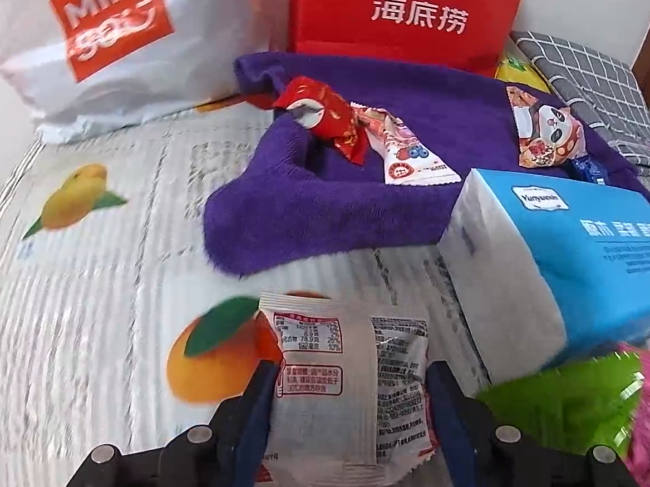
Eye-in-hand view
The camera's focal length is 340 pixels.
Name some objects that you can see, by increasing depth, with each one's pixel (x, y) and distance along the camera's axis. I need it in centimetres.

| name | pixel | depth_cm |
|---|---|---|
| red candy packet | [315, 105] | 19.0 |
| orange cartoon snack packet | [549, 135] | 23.9 |
| yellow snack packet | [513, 66] | 32.6 |

